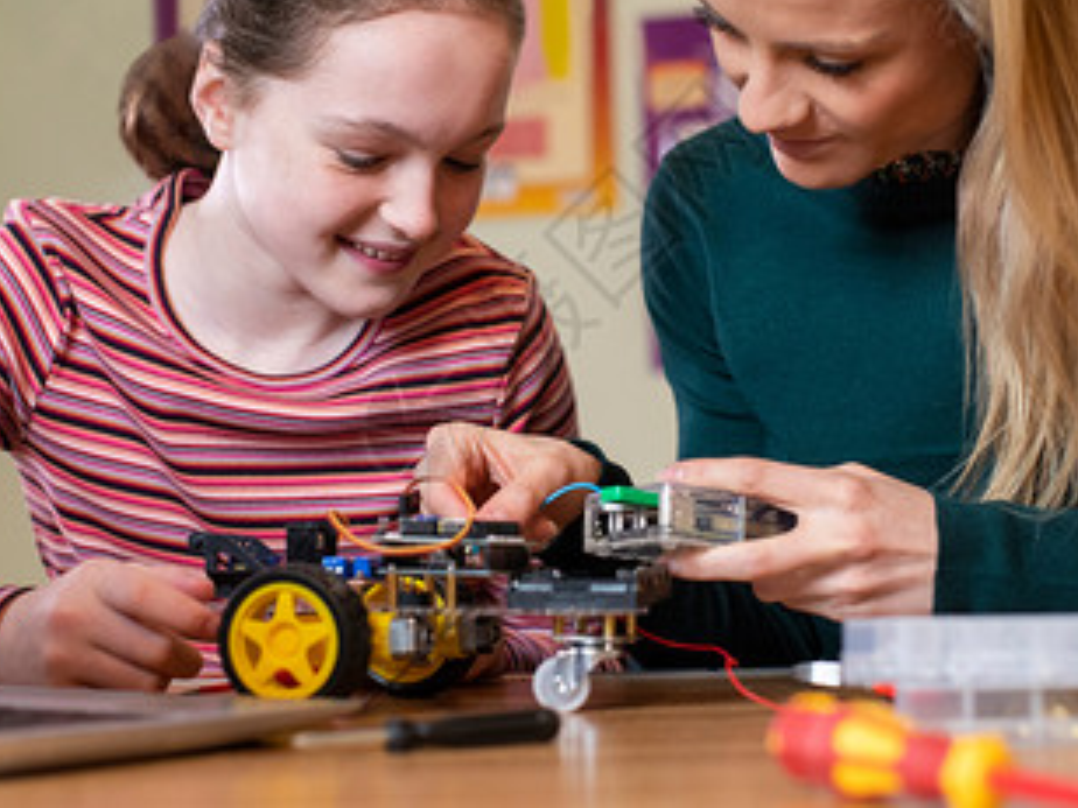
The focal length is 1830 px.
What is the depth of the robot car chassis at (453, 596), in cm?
106.6
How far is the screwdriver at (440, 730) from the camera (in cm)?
88.6
